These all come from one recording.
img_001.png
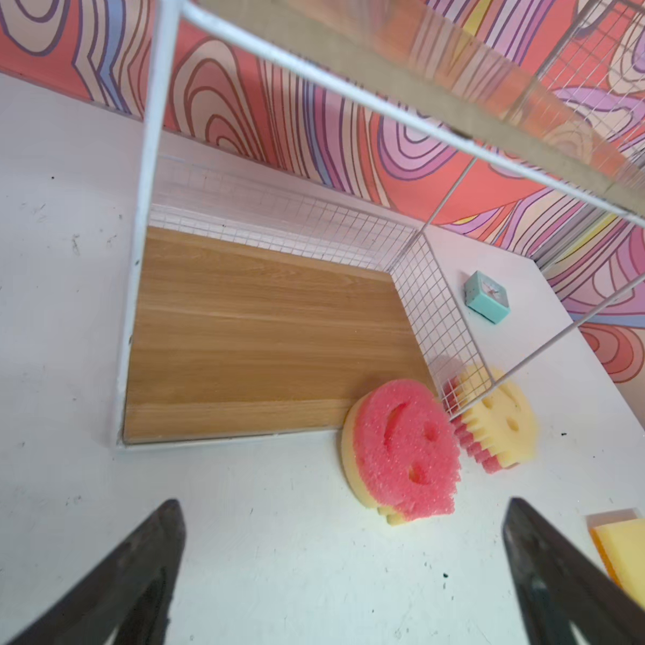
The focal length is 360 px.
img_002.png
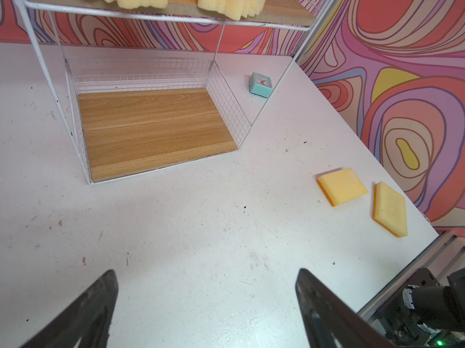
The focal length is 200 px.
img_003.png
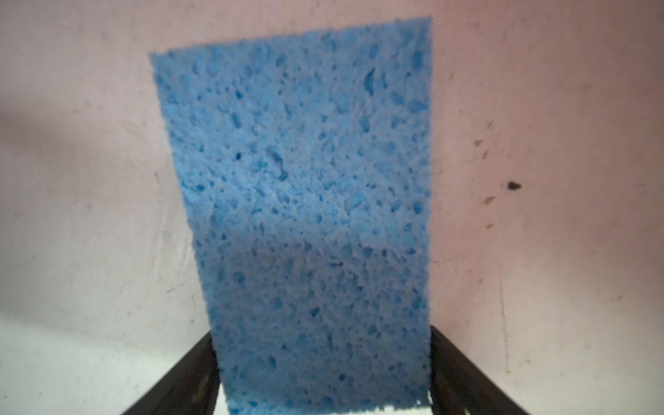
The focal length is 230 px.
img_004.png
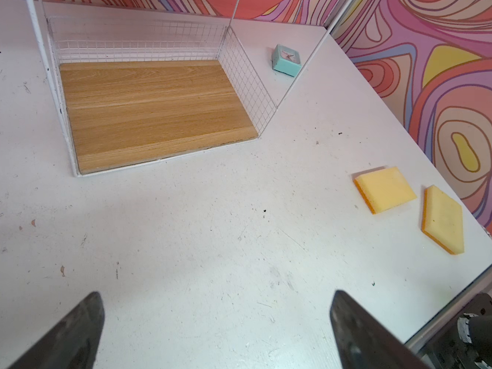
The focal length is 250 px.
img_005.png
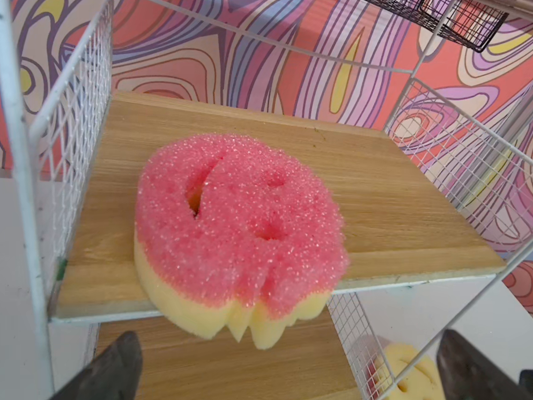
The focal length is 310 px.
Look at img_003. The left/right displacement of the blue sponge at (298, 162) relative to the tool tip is 0.5cm left.
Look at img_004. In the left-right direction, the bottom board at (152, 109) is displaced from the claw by 10.0cm left.
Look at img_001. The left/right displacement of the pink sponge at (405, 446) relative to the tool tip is 5.3cm right.
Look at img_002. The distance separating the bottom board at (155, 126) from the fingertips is 35.1cm.
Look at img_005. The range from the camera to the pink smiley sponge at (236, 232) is 13.1cm.
